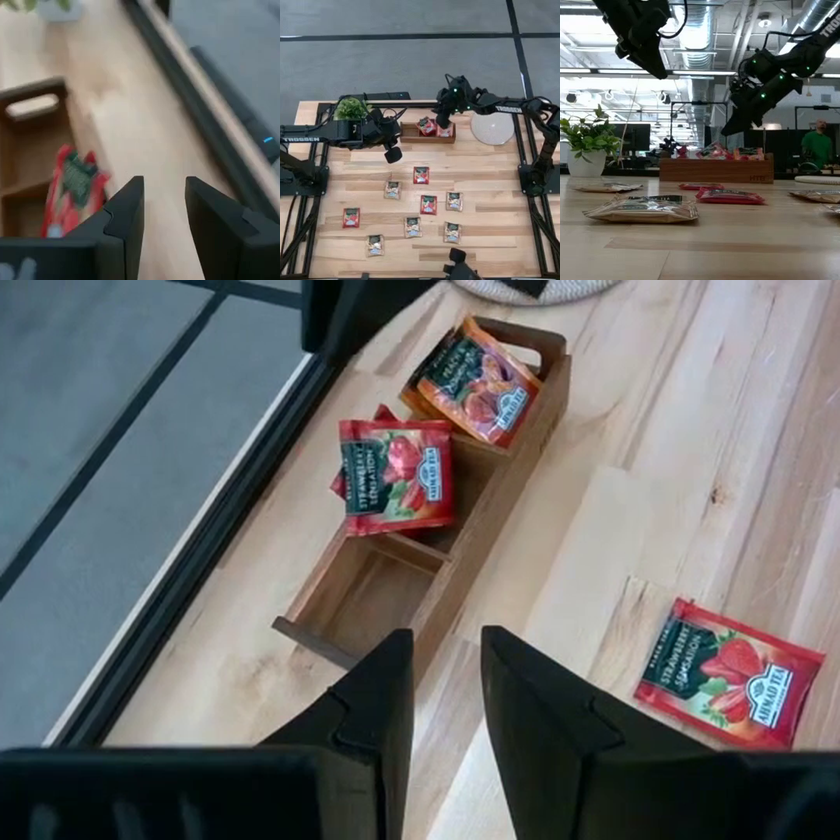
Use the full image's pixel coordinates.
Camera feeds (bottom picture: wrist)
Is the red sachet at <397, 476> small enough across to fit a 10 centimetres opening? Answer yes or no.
yes

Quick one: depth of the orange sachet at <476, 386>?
I'd say 31.6 centimetres.

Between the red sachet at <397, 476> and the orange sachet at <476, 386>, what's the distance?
The distance is about 7.9 centimetres.

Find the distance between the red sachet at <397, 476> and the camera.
It's roughly 30.0 centimetres from the lens.

